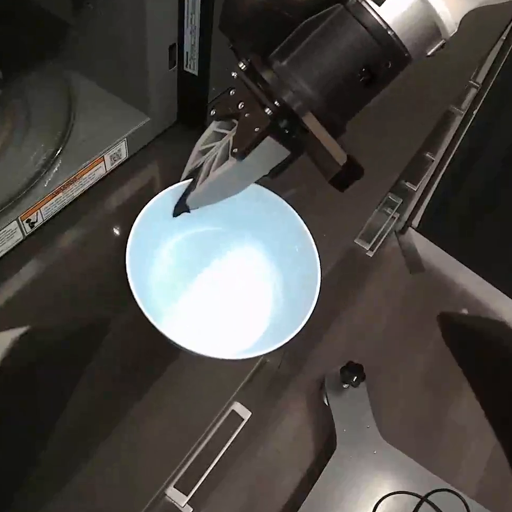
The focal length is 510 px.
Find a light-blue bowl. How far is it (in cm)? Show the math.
Pixel: (221, 277)
Endpoints: (126, 266), (320, 275)
Span in the image = √((320 − 126)² + (275 − 266)²) = 194 px
Physical span ≈ 12.1 cm
Distance from the camera = focal length × physical span ÷ span in the image = 510 × 12.1 ÷ 194 = 31.8 cm
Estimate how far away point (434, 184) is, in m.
1.411
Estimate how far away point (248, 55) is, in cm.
28.6
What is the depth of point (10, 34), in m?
0.572
